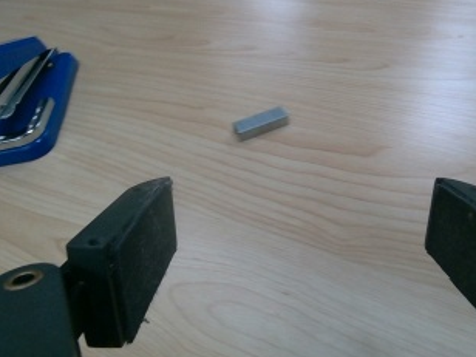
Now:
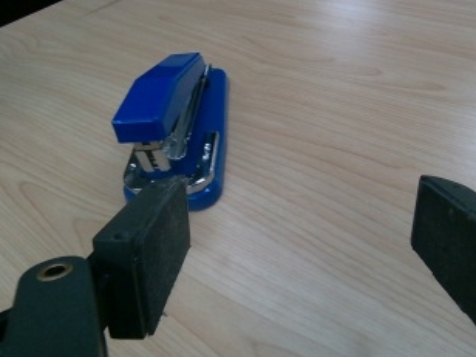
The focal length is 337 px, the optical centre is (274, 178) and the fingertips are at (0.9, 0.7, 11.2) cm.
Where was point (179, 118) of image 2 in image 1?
[6, 86]
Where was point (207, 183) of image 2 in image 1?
[36, 136]
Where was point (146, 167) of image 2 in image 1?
out of view
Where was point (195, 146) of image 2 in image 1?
[26, 109]
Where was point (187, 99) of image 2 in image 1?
[14, 71]
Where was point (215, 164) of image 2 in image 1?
[46, 123]
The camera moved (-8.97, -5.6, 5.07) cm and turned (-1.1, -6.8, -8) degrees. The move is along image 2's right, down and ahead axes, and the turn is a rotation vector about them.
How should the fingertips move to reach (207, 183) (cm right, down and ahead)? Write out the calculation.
Same point in image 1: (36, 136)
Lens distortion: small
Without the rotation = (36, 136) rotated by (1.1, 6.8, 8) degrees = (99, 105)
Disparity in x = 99 − 207 = -108 px
Pixels from centre = 99 − 274 = -175 px
Depth = (focal length × move right − pixels from centre × move ahead) ÷ disparity = (337 × (-8.97) − (-175) × 5.07) ÷ (-108) = (-3022.89 − (-887.25)) ÷ (-108) = -2135.64 ÷ (-108) = 19.8 cm
Right of the camera = (x − centre x) × depth ÷ focal length = (207 − 274) × 19.8 ÷ 337 = -3.9 cm
Down from the camera = (y − centre y) × depth ÷ focal length = (183 − 178) × 19.8 ÷ 337 = 0.3 cm
From the fingertips = (right, down, depth) − fingertips = (-3.9, 0.3, 19.8) − (0.9, 0.7, 11.2) = (-4.8, -0.4, 8.6) cm
If I closed now, would that point be between the fingertips? no
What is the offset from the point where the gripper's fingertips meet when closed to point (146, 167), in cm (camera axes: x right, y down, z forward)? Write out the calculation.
Same point in image 1: out of view, so can't triangulate
Estimated depth ≈ 17.8 cm
Right of the camera = (x − centre x) × depth ÷ focal length = (146 − 274) × 17.8 ÷ 337 = -6.8 cm
Down from the camera = (y − centre y) × depth ÷ focal length = (167 − 178) × 17.8 ÷ 337 = -0.6 cm
From the fingertips = (right, down, depth) − fingertips = (-6.8, -0.6, 17.8) − (0.9, 0.7, 11.2) = (-7.7, -1.3, 6.6) cm
If I closed now, would that point be between the fingertips? no
